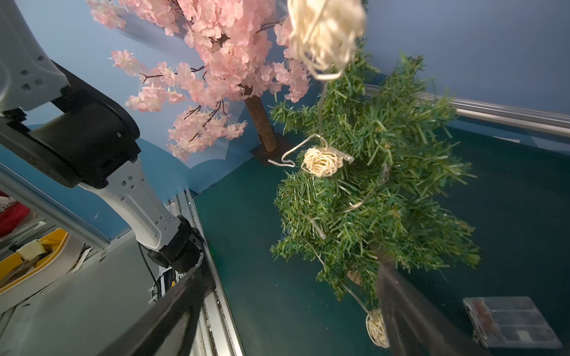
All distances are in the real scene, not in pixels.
Straight-line distance, point (x=216, y=116) to point (x=500, y=294): 64.8 cm.
Comparing point (x=425, y=236) with point (x=93, y=14), the nearer to the camera is point (x=425, y=236).
Point (x=425, y=236) and point (x=166, y=285) sit about 54.0 cm from each other.
The estimated depth of point (x=500, y=294) from the camera is 30.4 cm.
The range from the camera to point (x=166, y=285) is 47.5 cm.
Comparing point (x=355, y=239) and point (x=405, y=119), the more distant object is point (x=355, y=239).
Along the camera's viewing axis, point (x=216, y=116) is 54.5 cm out.
